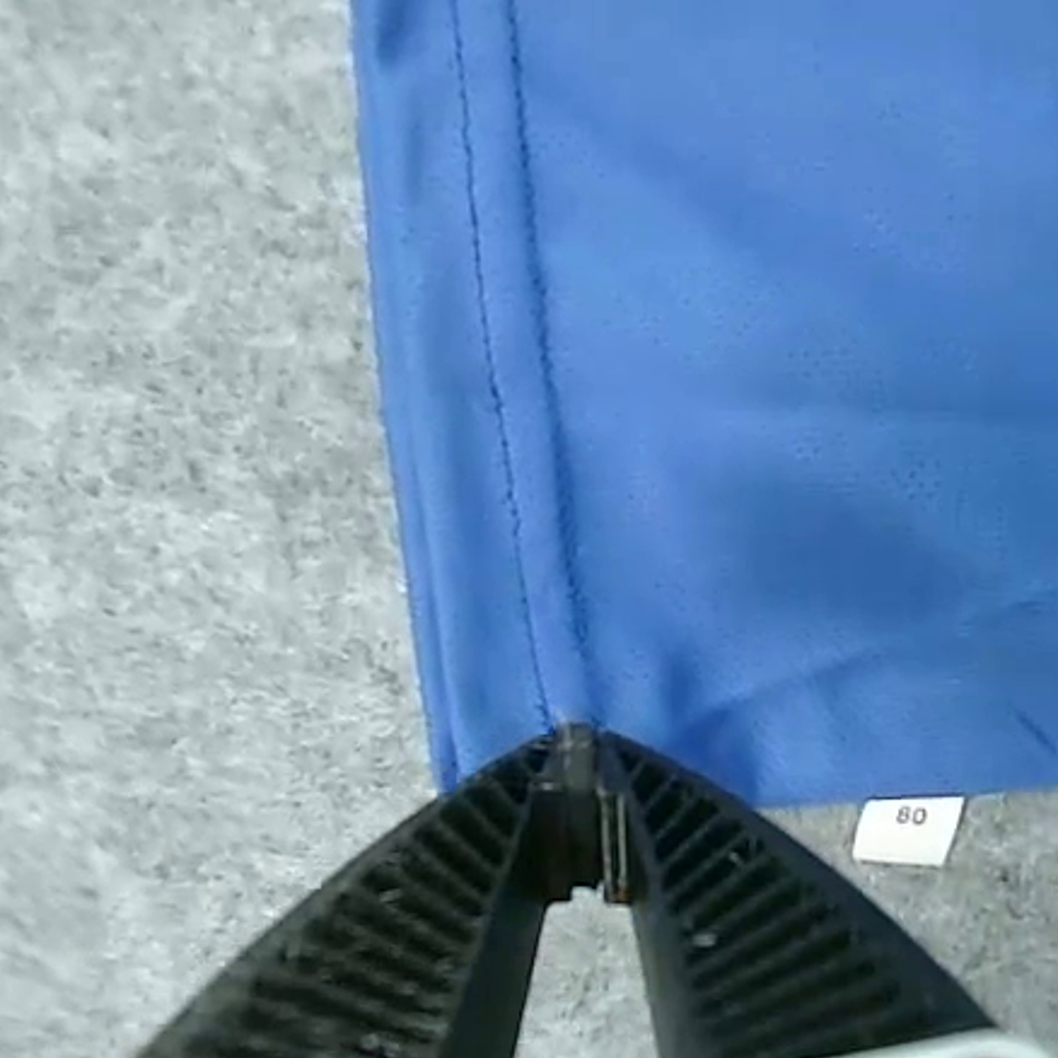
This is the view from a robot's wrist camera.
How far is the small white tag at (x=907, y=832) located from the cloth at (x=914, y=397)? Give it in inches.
Roughly 2.5 in

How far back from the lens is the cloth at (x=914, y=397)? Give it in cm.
Roughly 14.5 cm

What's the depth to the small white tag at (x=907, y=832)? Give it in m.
Roughly 0.163 m

